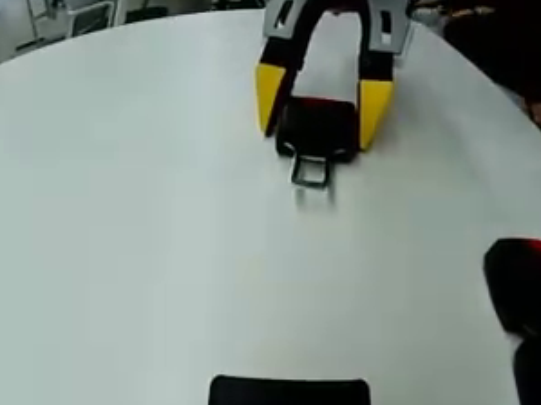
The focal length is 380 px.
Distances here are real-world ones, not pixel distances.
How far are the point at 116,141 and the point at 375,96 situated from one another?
17.9 cm

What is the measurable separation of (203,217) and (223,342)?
0.243ft

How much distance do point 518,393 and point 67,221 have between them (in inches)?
9.78

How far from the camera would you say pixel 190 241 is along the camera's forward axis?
0.187m

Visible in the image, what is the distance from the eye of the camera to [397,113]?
29.0 centimetres

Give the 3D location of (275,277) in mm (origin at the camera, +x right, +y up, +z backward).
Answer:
(2, -34, -170)

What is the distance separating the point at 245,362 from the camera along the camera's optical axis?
0.456ft

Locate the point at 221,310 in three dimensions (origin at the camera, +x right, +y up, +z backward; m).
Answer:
(-0.021, -0.045, -0.157)

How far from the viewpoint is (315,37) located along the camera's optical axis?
1.446ft

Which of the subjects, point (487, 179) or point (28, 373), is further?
point (487, 179)

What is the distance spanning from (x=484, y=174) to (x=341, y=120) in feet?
0.344

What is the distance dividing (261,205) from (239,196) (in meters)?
0.014

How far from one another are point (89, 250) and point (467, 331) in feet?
0.625

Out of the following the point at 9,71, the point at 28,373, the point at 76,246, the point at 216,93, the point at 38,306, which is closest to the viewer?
the point at 28,373

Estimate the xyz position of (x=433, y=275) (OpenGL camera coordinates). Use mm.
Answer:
(78, -32, -170)

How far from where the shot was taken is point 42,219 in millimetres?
207

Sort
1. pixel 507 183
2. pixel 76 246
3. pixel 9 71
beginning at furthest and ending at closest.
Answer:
pixel 9 71, pixel 507 183, pixel 76 246

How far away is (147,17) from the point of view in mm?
1996

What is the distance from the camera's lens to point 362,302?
15.9 centimetres

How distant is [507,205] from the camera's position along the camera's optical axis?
213mm

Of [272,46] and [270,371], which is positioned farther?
[272,46]

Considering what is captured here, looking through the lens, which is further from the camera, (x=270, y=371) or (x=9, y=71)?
(x=9, y=71)

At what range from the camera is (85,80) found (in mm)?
373
